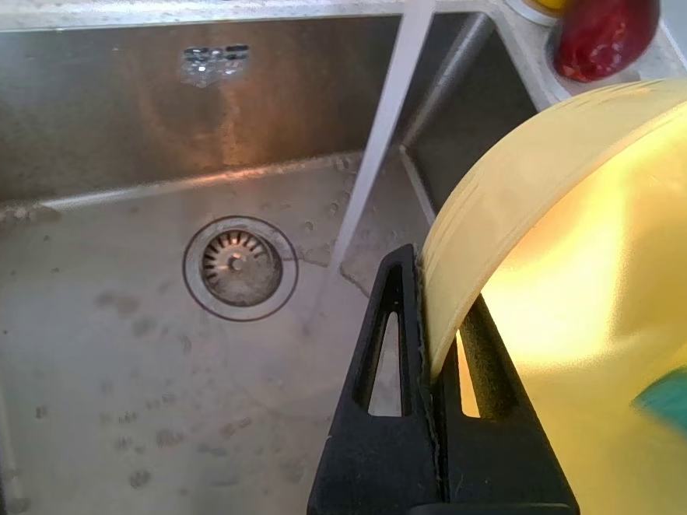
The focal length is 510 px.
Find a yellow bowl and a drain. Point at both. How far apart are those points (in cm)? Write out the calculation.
Yellow bowl: pixel (649, 226), depth ≈ 15.0 cm
Drain: pixel (240, 263), depth ≈ 55.2 cm
Difference across the image ≈ 22.1 cm
Depth difference = 55.2 − 15.0 = 40.2 cm
Distance = √(difference across the image² + depth difference²) = √(22.1² + 40.2²) = 45.9 cm
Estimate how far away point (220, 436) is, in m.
0.482
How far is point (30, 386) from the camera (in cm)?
45.6
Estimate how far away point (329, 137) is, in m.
0.584
